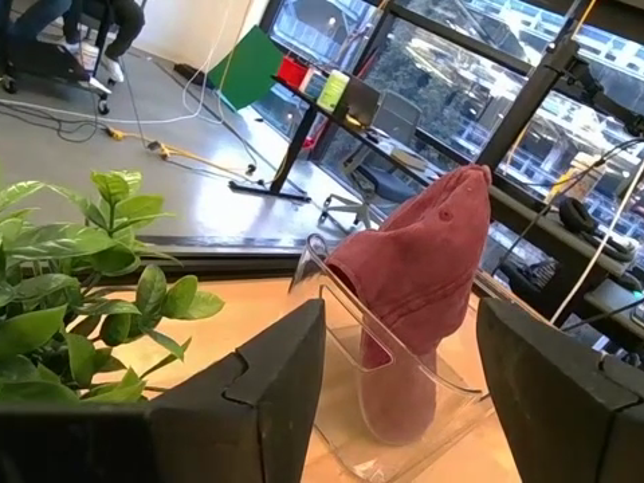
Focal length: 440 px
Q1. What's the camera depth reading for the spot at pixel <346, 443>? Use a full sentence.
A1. The spot at pixel <346, 443> appears at a camera distance of 0.32 meters.

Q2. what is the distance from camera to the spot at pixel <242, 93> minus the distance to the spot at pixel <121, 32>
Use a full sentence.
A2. Subtracting the depth of the spot at pixel <121, 32> from that of the spot at pixel <242, 93> gives 1.23 meters.

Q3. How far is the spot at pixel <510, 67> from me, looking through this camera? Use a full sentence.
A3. The estimated depth of the spot at pixel <510, 67> from the camera is 3.33 meters.

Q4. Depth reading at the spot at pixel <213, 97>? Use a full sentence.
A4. The spot at pixel <213, 97> appears at a camera distance of 4.98 meters.

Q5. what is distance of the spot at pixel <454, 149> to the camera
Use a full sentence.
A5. As far as I can tell, the spot at pixel <454, 149> is 3.62 meters from the camera.

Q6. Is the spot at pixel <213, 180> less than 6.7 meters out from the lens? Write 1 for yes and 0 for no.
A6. 1

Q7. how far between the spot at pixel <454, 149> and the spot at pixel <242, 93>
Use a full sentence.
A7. The straight-line distance between the spot at pixel <454, 149> and the spot at pixel <242, 93> is 2.34 meters.

